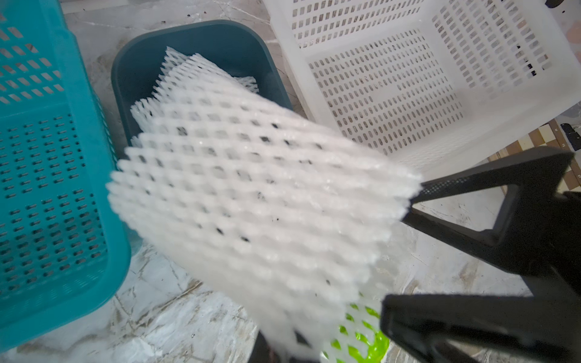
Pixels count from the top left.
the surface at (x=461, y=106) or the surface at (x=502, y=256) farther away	the surface at (x=461, y=106)
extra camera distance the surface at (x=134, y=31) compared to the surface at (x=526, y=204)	17.9 centimeters
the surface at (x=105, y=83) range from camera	25.8 centimeters
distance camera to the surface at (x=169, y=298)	22.7 centimeters
